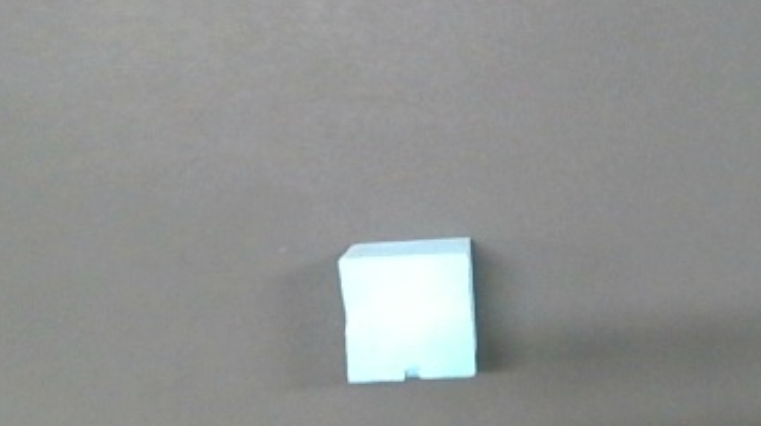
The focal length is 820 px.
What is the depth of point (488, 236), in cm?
43.0
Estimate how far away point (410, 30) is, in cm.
40.8
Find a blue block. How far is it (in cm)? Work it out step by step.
Pixel: (405, 287)
Endpoints: (346, 314), (473, 307)
Span in pixels = sqrt((473 - 346)**2 + (314 - 307)**2) = 127 px
Physical span ~ 5.7 cm
Distance from the camera = focal length * physical span / span in pixels = 820 * 5.7 / 127 = 36.8 cm
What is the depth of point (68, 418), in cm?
45.3
